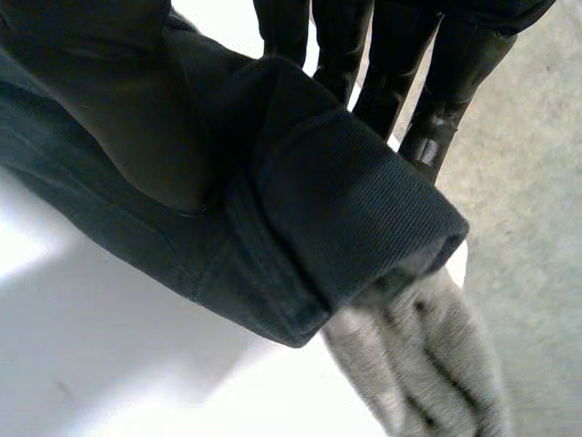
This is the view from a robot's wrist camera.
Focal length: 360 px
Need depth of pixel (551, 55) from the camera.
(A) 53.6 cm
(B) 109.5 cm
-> A
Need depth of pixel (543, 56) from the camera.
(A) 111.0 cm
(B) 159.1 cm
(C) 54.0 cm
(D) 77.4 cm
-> C
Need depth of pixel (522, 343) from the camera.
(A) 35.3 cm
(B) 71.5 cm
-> B
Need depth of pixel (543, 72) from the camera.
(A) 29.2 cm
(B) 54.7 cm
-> B
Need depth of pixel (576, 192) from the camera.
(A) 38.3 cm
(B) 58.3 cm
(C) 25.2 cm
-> B
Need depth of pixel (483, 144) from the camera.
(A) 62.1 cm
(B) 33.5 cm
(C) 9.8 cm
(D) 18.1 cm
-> A
